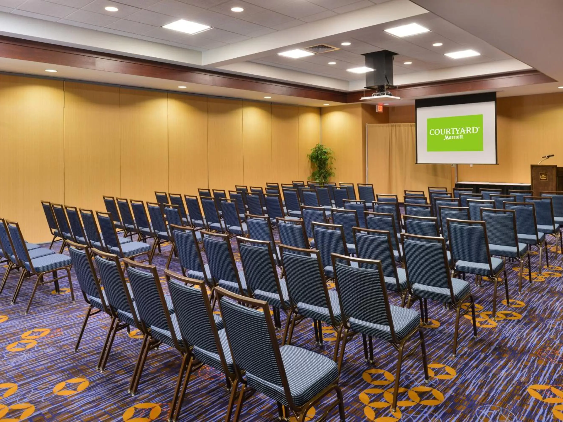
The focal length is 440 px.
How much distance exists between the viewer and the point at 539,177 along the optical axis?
1038cm

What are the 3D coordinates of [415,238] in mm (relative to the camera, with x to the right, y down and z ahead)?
(1160, 235, 3861)

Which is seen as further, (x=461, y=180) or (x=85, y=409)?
(x=461, y=180)

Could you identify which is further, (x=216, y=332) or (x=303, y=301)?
(x=303, y=301)

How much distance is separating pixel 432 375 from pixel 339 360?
75 centimetres

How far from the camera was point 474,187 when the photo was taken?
12781 mm

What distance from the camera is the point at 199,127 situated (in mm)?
11985

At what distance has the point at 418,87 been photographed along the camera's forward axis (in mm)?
13200

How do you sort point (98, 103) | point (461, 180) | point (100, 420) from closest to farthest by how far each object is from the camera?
point (100, 420) → point (98, 103) → point (461, 180)

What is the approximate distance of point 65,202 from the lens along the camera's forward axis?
9.42 m

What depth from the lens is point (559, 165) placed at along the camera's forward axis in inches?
516

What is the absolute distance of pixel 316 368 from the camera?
8.11 ft

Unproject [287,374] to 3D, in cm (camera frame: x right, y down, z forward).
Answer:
(3, 89, 240)

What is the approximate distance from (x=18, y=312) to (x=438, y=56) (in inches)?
387

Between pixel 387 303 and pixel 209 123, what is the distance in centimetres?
1015

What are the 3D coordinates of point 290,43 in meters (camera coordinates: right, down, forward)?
(0.16, -2.96, 7.83)

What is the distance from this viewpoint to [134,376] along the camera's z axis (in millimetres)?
3183

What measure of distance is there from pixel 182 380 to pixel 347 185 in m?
8.61

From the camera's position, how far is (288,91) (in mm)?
12584

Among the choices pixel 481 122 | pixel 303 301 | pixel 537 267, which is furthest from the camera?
pixel 481 122

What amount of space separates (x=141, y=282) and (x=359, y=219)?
4468 millimetres

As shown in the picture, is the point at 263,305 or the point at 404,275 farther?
the point at 404,275

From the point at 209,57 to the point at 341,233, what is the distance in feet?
21.7
